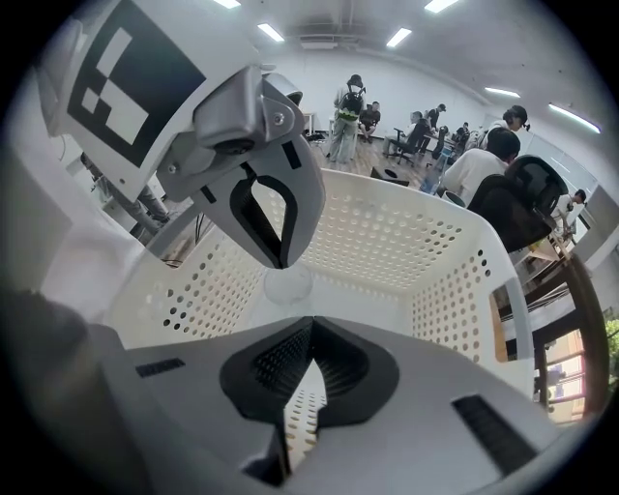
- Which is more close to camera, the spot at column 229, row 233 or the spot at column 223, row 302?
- the spot at column 229, row 233
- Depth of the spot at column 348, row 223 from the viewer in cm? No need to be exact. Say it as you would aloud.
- twenty-one centimetres
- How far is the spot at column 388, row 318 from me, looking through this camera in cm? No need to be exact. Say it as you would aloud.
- twenty-six centimetres
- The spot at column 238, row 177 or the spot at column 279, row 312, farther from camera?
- the spot at column 279, row 312
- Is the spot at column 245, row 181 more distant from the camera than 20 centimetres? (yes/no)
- no
